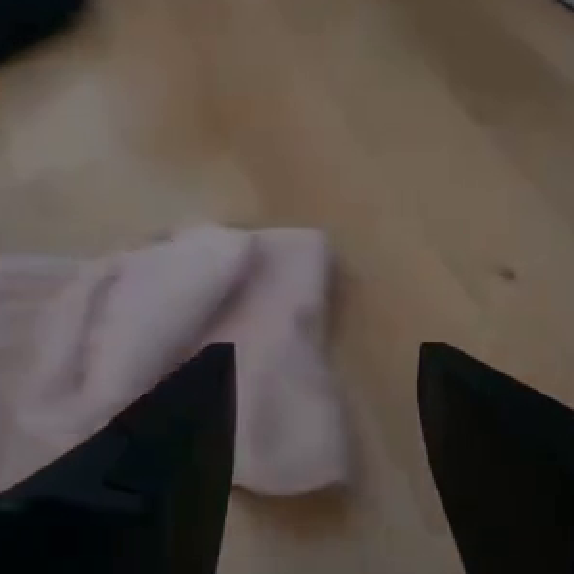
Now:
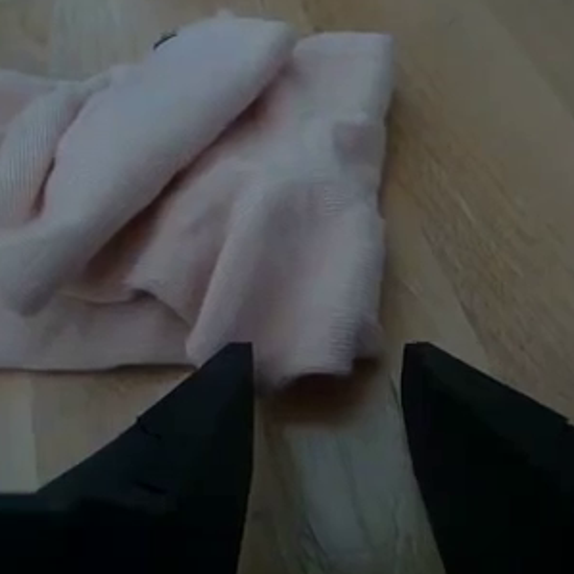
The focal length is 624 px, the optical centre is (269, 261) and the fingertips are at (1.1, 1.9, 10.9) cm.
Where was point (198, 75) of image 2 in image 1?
[188, 279]
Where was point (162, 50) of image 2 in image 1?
[159, 251]
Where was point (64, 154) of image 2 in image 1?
[95, 341]
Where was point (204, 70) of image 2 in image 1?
[192, 274]
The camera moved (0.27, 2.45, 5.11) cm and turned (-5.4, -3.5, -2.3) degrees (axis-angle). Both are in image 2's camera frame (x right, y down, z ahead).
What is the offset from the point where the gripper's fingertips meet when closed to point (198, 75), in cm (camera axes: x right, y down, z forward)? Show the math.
In image 1: (188, 279)
Lens distortion: small
Corrected for the turn = (188, 279) rotated by (5.4, 3.5, 2.3) degrees = (227, 218)
Parallax in y = 218 - 75 = 143 px
Pixels from centre = 218 - 261 = -43 px
Depth = (focal length * move down - pixels from centre * move ahead) / parallax = (624 * 2.45 - (-43) * 5.11) / 143 = (1528.8 - (-219.73)) / 143 = 1748.53 / 143 = 12.2 cm
Right of the camera = (x - centre x) * depth / focal length = (198 - 269) * 12.2 / 624 = -1.4 cm
Down from the camera = (y - centre y) * depth / focal length = (75 - 261) * 12.2 / 624 = -3.6 cm
From the fingertips = (right, down, depth) - fingertips = (-1.4, -3.6, 12.2) - (1.1, 1.9, 10.9) = (-2.5, -5.5, 1.3) cm
Between the fingers? no
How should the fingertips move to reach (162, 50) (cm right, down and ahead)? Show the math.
In image 1: (159, 251)
Lens distortion: small
Corrected for the turn = (159, 251) rotated by (5.4, 3.5, 2.3) degrees = (199, 189)
Parallax in y = 189 - 50 = 139 px
Pixels from centre = 189 - 261 = -72 px
Depth = (focal length * move down - pixels from centre * move ahead) / parallax = (624 * 2.45 - (-72) * 5.11) / 139 = (1528.8 - (-367.92)) / 139 = 1896.72 / 139 = 13.6 cm
Right of the camera = (x - centre x) * depth / focal length = (162 - 269) * 13.6 / 624 = -2.3 cm
Down from the camera = (y - centre y) * depth / focal length = (50 - 261) * 13.6 / 624 = -4.6 cm
From the fingertips = (right, down, depth) - fingertips = (-2.3, -4.6, 13.6) - (1.1, 1.9, 10.9) = (-3.4, -6.5, 2.7) cm
Between the fingers? no
